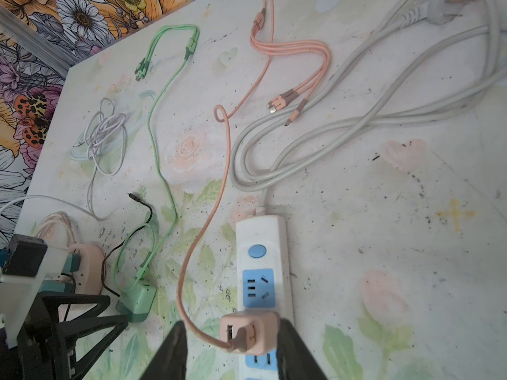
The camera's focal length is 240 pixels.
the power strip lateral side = right
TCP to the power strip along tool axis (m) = 0.107
